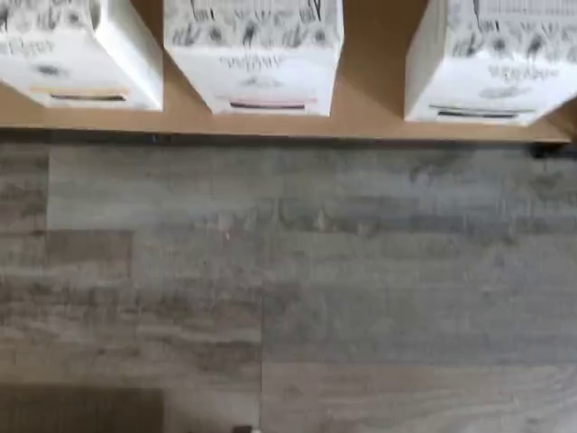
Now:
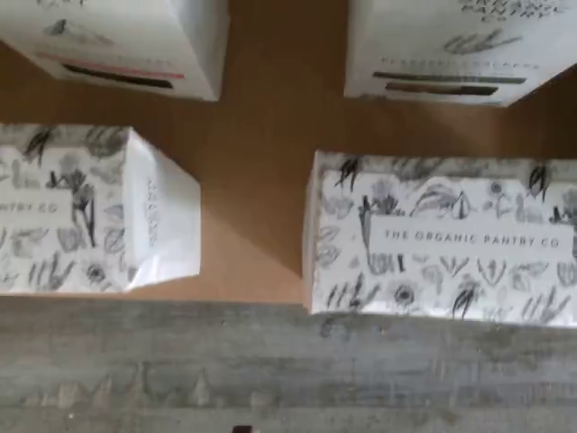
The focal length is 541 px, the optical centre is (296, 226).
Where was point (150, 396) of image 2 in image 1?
[284, 223]
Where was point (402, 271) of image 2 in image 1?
[498, 31]
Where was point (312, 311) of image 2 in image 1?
[443, 58]
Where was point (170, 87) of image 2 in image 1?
out of view
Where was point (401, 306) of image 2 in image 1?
[498, 52]
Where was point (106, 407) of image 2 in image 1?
[253, 230]
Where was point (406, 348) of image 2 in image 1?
[475, 190]
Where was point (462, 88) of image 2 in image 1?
out of view
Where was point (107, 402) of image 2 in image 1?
[253, 227]
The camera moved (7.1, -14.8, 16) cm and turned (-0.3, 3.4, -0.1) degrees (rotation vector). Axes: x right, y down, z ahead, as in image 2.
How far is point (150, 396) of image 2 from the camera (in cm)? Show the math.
Match in image 1: (284, 223)
Lens distortion: small
Without the rotation = (284, 223) rotated by (0.3, -3.4, 0.1) degrees = (252, 220)
Parallax in y = 220 - 396 = -176 px
Pixels from centre = 220 - 226 = -6 px
Depth = (focal length * move down - pixels from centre * move ahead) / parallax = (541 * (-14.8) - (-6) * 16) / (-176) = (-8006.8 - (-96)) / (-176) = -7910.8 / (-176) = 44.9 cm
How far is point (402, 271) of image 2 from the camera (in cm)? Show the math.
Match in image 1: (498, 31)
Lens distortion: small
Without the rotation = (498, 31) rotated by (0.3, -3.4, 0.1) degrees = (463, 32)
Parallax in y = 32 - 271 = -239 px
Pixels from centre = 32 - 226 = -194 px
Depth = (focal length * move down - pixels from centre * move ahead) / parallax = (541 * (-14.8) - (-194) * 16) / (-239) = (-8006.8 - (-3104)) / (-239) = -4902.8 / (-239) = 20.5 cm
